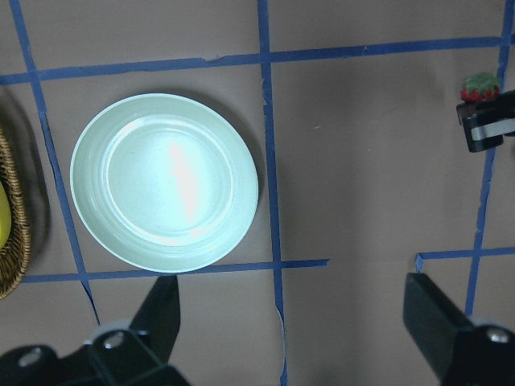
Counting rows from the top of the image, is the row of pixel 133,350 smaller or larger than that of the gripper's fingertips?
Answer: Larger.
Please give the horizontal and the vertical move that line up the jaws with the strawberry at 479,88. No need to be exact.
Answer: 17 cm to the right; 9 cm up.
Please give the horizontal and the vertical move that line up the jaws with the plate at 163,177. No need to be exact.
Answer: 13 cm to the left; 0 cm up.
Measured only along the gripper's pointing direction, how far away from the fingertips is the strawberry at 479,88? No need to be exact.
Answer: Around 19 cm.
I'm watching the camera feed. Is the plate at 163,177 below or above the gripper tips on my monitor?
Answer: Above.
